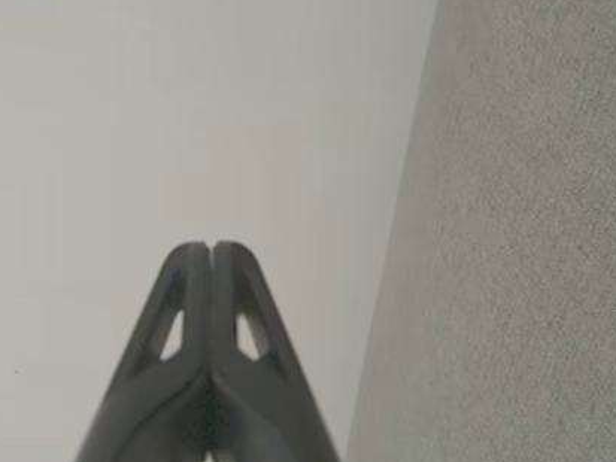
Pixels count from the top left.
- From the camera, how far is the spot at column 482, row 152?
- about 311 mm
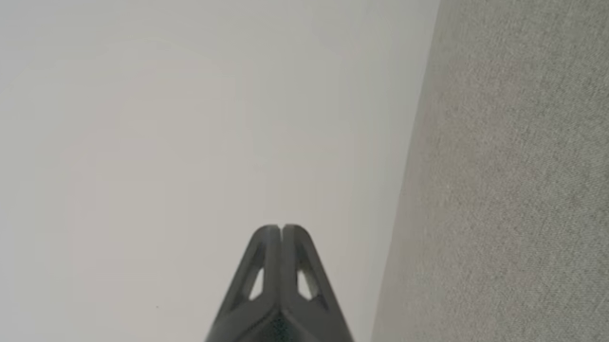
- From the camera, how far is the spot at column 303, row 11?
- about 549 mm
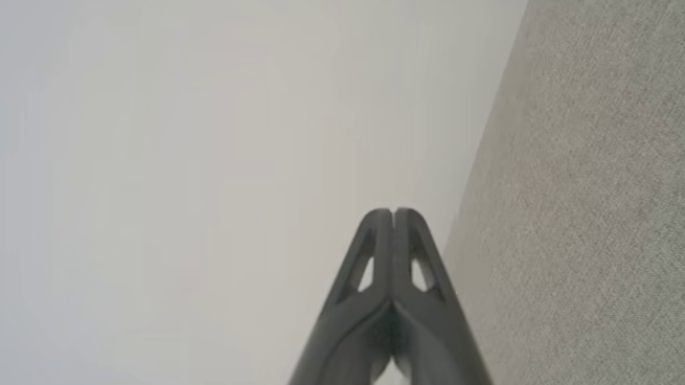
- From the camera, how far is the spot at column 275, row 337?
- about 810 mm
